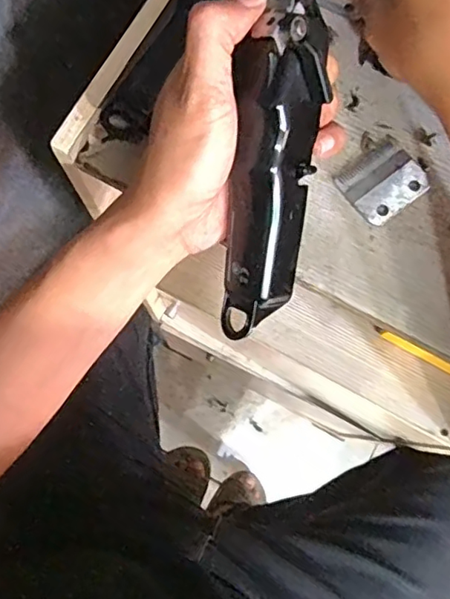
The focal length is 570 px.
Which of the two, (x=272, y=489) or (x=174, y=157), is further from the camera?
(x=272, y=489)

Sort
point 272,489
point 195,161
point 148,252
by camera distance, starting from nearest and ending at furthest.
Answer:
point 195,161 < point 148,252 < point 272,489

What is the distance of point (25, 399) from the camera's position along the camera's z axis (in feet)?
1.151

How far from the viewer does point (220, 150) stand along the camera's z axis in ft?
0.882

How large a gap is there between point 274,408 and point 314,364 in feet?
2.029

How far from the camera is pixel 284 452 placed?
1.201 metres

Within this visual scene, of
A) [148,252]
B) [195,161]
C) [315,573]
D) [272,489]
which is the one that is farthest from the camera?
[272,489]

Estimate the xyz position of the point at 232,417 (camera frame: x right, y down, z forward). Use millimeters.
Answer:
(14, 242, 1193)

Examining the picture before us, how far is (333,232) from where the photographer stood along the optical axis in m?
0.334

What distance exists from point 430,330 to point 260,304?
9.7cm

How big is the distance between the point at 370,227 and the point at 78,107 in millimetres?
187

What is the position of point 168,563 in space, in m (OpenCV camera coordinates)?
(-0.045, 0.209, 0.461)

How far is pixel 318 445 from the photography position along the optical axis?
1.214 metres

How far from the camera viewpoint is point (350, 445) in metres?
1.215

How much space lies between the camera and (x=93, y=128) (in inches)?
13.42

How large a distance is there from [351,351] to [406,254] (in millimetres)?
282

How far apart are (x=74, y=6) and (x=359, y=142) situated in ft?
1.066

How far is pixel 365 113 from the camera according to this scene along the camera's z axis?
350 millimetres

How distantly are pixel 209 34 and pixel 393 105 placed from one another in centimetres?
15.3

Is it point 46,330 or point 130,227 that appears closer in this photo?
point 130,227

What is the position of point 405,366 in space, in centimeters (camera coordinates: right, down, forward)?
(18.5, 6.8, 59.5)

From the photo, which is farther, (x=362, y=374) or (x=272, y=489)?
(x=272, y=489)

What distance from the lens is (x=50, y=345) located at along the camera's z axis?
0.332 meters
